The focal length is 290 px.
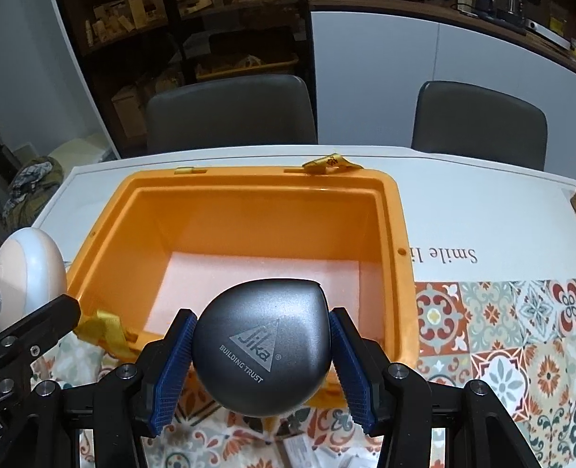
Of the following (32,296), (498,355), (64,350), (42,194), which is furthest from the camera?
(42,194)

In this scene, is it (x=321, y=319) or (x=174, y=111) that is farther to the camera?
(x=174, y=111)

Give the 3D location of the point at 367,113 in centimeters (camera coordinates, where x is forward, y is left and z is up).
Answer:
(87.1, -26.4, 39.1)

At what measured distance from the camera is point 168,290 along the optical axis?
0.353 metres

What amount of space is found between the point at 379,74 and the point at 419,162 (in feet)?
1.427

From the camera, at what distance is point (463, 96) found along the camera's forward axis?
46.6 cm

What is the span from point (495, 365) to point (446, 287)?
0.126 m

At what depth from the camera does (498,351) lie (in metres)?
0.274

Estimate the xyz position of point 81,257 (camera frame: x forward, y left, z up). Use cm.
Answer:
(22.6, 19.5, -2.2)

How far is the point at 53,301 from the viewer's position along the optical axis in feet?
0.329

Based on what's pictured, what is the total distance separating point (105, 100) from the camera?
3.057 ft

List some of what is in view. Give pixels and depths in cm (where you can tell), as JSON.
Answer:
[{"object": "patterned tile-print cloth", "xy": [517, 326]}, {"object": "table", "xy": [493, 208], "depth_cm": 42.5}, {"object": "grey Sika-branded case", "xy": [262, 347], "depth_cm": 9.3}]

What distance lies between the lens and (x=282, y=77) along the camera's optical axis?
54.1cm

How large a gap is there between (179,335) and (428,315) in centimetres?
31.9

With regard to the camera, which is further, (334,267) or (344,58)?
(344,58)

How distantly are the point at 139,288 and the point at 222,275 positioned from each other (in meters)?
0.107

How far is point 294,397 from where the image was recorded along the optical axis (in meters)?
0.090

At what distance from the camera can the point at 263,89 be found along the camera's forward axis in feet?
1.799
